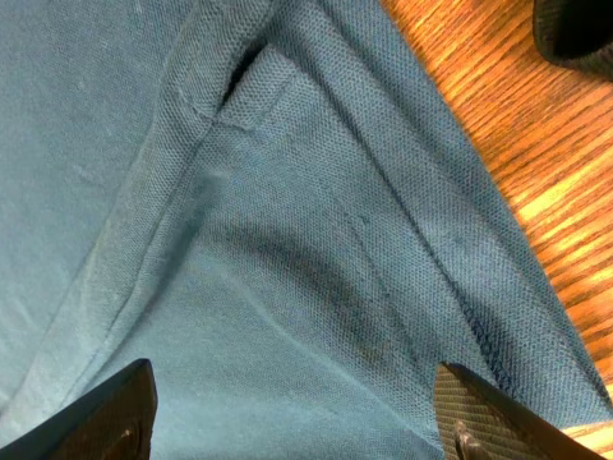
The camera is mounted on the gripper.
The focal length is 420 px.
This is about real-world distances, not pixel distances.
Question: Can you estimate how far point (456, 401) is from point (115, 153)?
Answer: 0.144 m

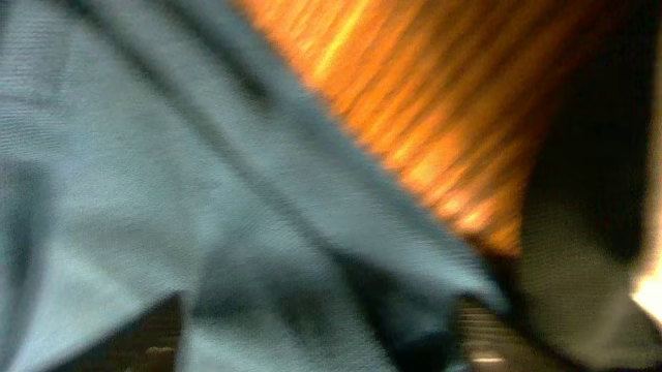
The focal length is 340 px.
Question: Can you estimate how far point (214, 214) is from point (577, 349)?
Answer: 0.104 m

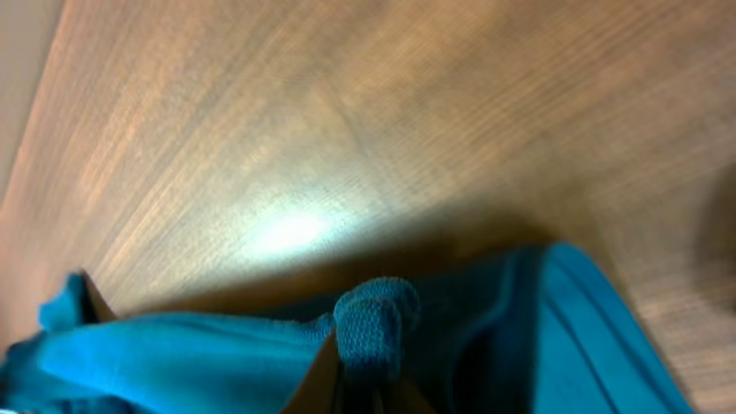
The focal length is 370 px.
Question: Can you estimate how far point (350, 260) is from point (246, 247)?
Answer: 0.094 m

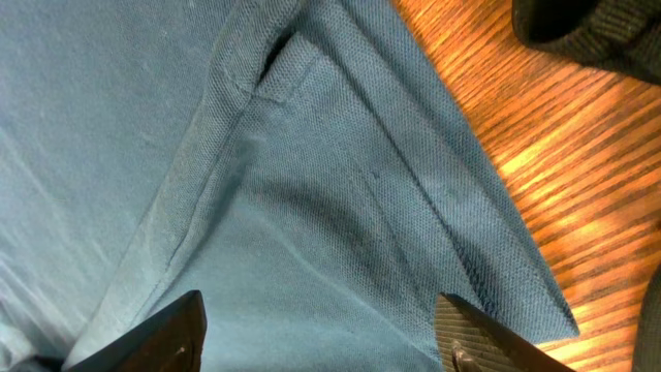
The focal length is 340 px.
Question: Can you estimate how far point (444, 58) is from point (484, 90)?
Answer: 0.016 m

